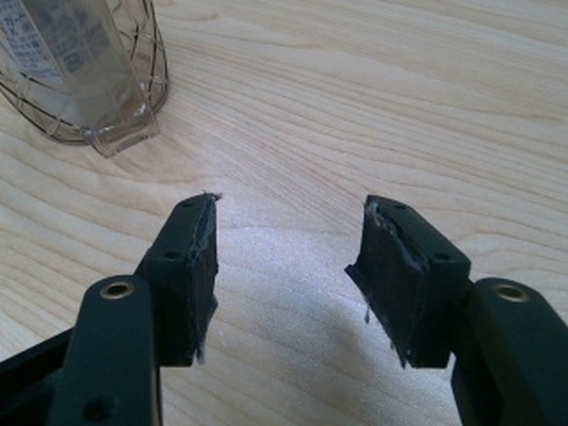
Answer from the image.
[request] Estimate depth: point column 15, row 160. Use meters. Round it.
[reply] 0.16 meters, roughly.
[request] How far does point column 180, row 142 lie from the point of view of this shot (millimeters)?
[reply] Depth: 166 millimeters.
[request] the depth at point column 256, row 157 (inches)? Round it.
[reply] Point column 256, row 157 sits about 6 inches away.
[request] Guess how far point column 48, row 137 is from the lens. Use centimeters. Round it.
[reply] The camera is 17 centimeters from point column 48, row 137.
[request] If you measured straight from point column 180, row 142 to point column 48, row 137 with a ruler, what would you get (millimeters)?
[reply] Somewhere around 60 millimeters.
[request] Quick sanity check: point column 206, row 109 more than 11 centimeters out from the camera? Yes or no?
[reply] Yes.
